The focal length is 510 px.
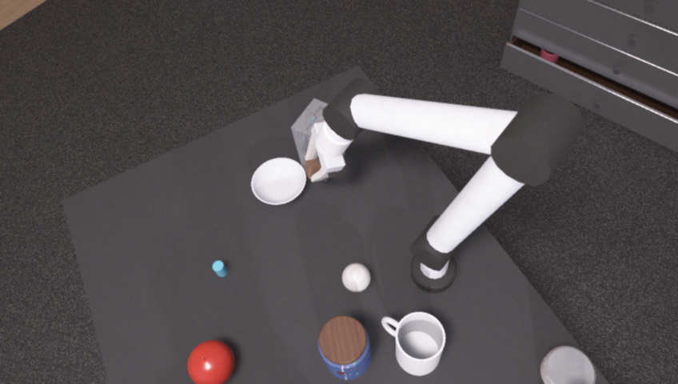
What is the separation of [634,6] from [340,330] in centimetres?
146.2

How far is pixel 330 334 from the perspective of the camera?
86.1cm

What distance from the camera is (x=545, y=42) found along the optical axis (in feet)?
6.377

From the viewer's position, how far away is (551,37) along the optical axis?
190.9 cm

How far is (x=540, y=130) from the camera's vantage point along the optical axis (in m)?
0.512

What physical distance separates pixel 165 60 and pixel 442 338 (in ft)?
6.517

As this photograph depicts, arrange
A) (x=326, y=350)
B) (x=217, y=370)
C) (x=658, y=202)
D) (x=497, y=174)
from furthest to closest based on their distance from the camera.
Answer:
1. (x=658, y=202)
2. (x=217, y=370)
3. (x=326, y=350)
4. (x=497, y=174)

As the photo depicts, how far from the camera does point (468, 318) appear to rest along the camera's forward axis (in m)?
0.974

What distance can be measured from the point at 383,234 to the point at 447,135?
49.1 centimetres

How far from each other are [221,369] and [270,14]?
194.6 centimetres

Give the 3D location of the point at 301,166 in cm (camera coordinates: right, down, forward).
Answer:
(-8.7, -5.9, 115.8)

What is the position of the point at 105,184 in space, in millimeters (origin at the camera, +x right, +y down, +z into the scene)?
(-566, -18, 1225)

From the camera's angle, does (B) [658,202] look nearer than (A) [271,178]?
No

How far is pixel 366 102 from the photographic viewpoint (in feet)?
2.467

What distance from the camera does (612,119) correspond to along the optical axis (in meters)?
1.924

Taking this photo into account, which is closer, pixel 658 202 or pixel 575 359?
pixel 575 359

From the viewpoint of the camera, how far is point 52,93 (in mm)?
2316

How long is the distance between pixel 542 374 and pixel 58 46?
2.566m

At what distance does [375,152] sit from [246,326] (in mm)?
489

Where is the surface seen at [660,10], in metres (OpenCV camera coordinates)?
(0.998, -0.564, 1.569)

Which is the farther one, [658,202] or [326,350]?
[658,202]

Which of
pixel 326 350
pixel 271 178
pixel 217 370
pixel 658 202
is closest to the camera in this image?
pixel 326 350

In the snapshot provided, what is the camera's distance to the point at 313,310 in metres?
1.012
